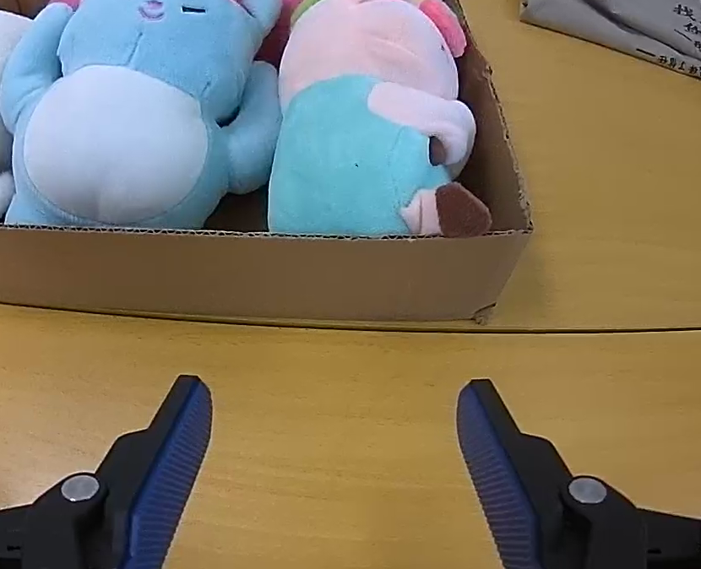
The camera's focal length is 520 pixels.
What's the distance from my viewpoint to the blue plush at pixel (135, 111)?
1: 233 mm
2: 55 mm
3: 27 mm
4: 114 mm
1: 233 mm

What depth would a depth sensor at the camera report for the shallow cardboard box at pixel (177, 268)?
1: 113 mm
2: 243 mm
2: 243 mm

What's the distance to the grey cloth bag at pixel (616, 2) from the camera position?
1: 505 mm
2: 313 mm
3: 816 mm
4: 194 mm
1: 505 mm

